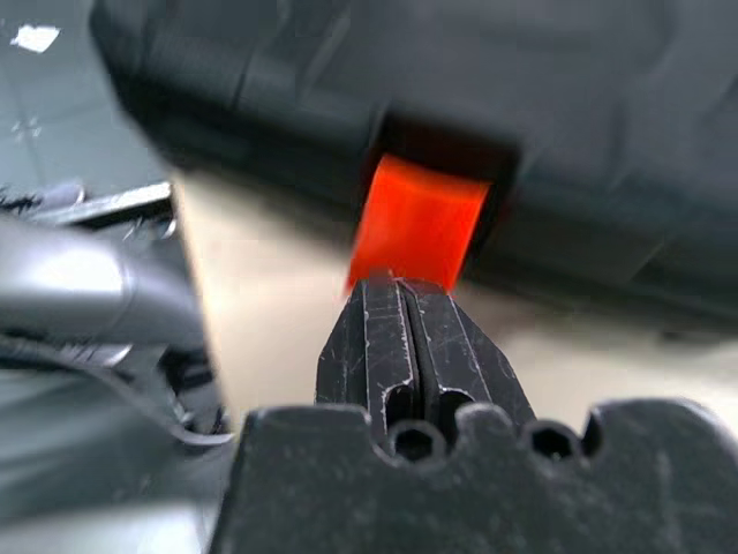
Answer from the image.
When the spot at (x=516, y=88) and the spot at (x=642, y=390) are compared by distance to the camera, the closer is the spot at (x=516, y=88).
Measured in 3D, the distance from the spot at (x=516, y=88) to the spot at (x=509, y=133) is 2 centimetres.
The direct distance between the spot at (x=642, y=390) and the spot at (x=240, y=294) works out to 15 centimetres.
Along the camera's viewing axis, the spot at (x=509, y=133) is 12 centimetres out.
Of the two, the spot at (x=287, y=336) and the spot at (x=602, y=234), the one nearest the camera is the spot at (x=602, y=234).
